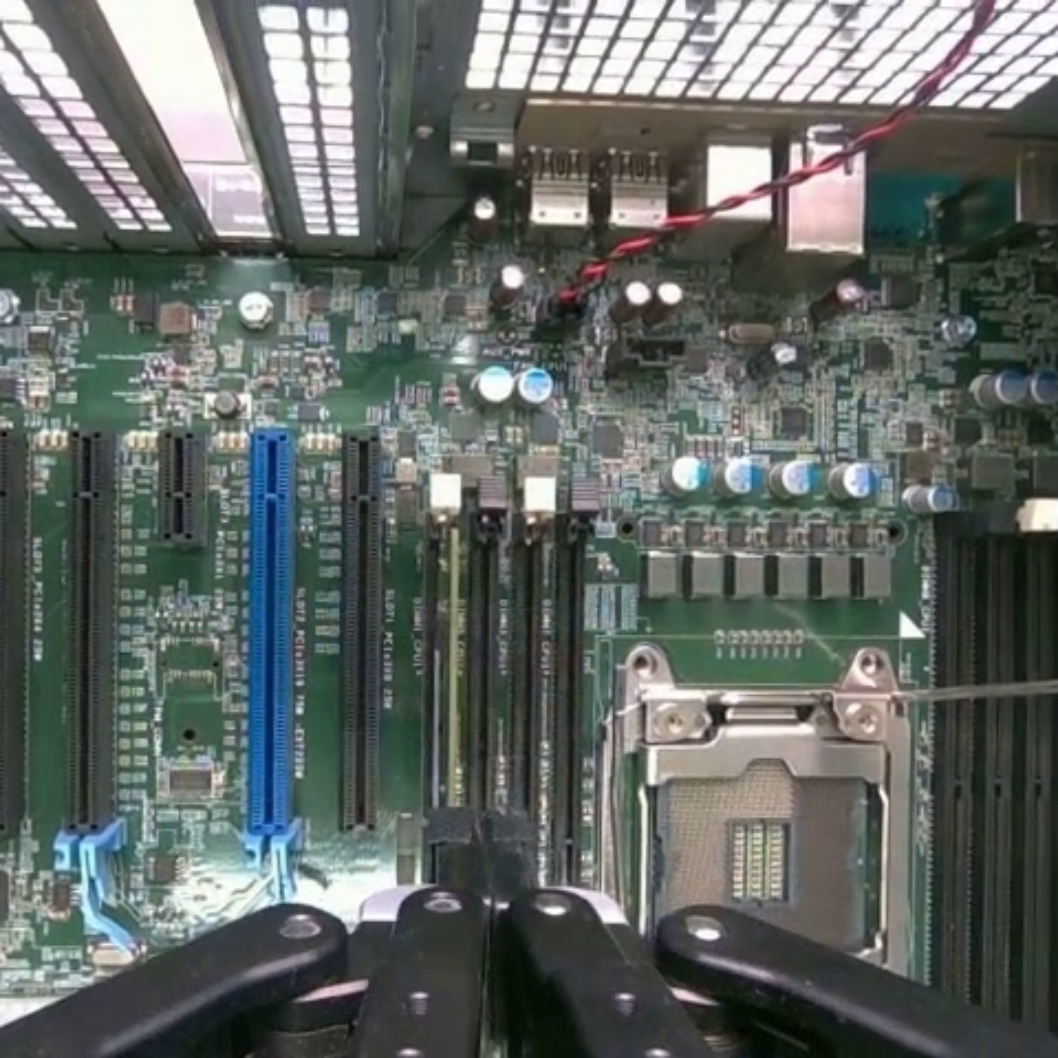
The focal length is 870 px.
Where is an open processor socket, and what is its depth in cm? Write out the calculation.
Pixel: (761, 827)
Opposite edges: (605, 804), (909, 810)
Size in the image = sqrt((909 - 605)^2 + (810 - 804)^2) = 304 px
Actual size ≈ 7.5 cm
Depth = focal length * actual size / size in the image = 870 * 7.5 / 304 = 21.5 cm
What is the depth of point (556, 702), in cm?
20.4
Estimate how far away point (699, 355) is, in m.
0.208
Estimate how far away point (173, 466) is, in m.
0.192
